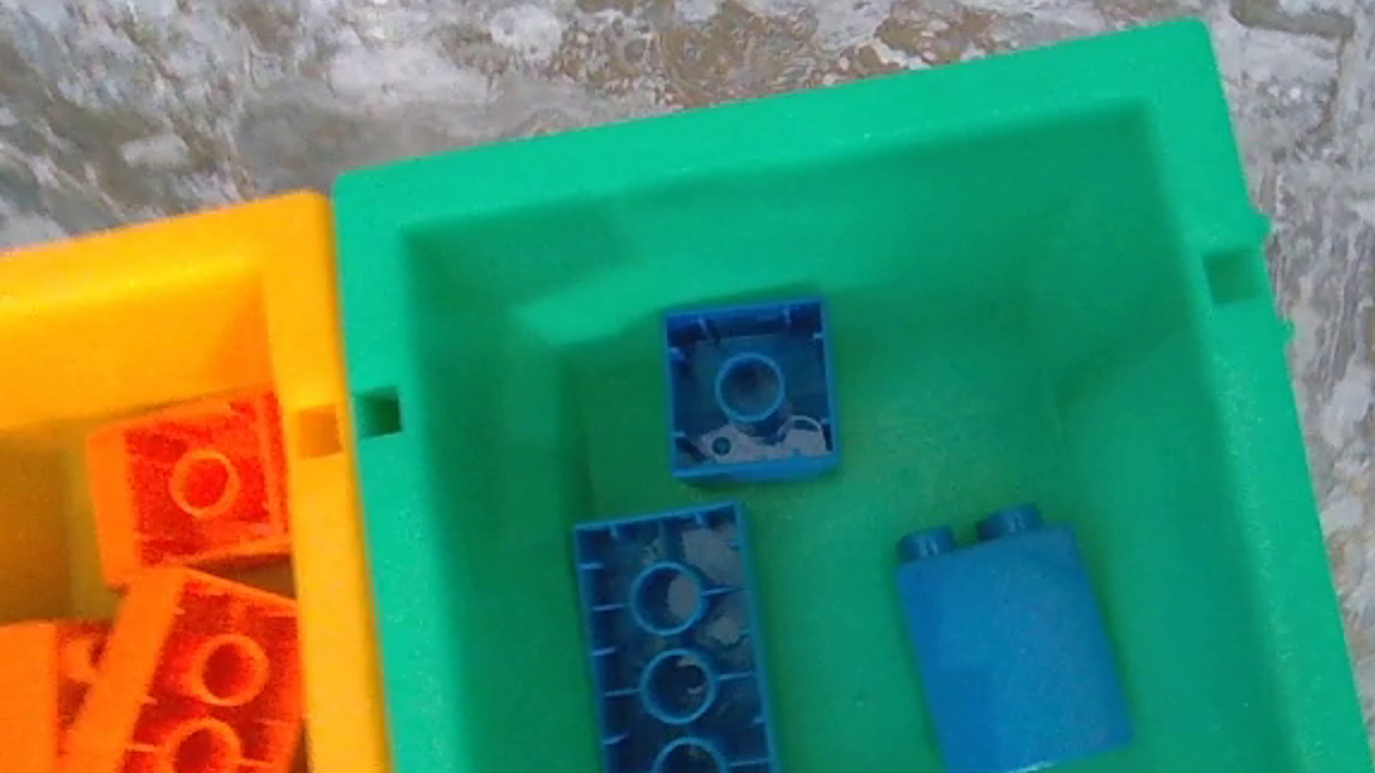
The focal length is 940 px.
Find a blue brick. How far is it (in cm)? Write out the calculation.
Position in the image: (749, 368)
Edge pixels: (740, 307), (758, 479)
Size in pixels = √((758 − 740)² + (479 − 307)²) = 173 px
Real size ≈ 3.3 cm
Depth = focal length × real size ÷ size in pixels = 940 × 3.3 ÷ 173 = 17.9 cm
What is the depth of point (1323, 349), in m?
0.190
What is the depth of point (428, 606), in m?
0.121
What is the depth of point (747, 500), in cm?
19.4
